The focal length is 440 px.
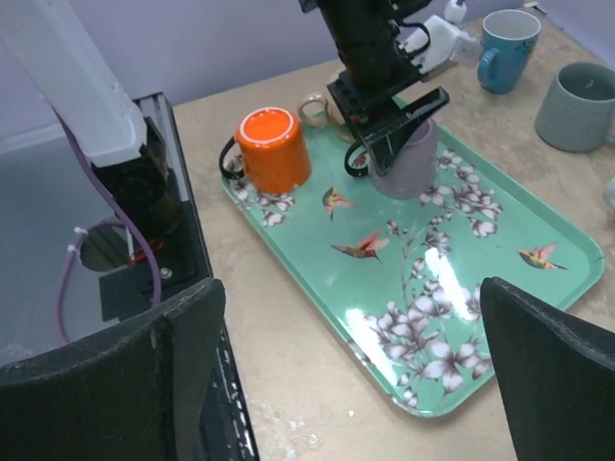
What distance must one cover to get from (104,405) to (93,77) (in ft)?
1.309

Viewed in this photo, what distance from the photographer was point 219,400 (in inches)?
18.04

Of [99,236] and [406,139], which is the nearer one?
[406,139]

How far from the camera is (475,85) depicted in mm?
697

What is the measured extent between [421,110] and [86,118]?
12.70 inches

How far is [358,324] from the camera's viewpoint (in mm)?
480

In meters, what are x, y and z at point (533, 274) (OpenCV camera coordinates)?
(0.263, 0.051, 0.481)

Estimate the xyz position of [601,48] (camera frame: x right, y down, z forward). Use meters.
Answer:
(0.517, -0.322, 0.716)

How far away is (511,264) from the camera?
49.3 centimetres

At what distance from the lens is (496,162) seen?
59.4cm

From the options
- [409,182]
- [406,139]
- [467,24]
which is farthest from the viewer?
[467,24]

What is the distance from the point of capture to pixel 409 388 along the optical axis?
0.431 m

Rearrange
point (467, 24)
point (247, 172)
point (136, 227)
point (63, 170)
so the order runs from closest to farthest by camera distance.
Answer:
point (136, 227) < point (247, 172) < point (63, 170) < point (467, 24)

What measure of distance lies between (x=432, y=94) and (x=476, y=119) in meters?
0.251

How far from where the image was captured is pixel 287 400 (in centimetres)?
44.9

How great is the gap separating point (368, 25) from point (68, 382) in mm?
399

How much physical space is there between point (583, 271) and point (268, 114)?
43.3cm

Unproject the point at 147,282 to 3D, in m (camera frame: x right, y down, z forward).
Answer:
(-0.192, 0.064, 0.552)

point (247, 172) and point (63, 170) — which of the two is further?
point (63, 170)

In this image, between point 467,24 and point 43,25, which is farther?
point 467,24

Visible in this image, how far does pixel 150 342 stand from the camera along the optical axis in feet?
0.327

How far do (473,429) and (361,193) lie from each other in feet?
1.050

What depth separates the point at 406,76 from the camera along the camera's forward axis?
441 millimetres
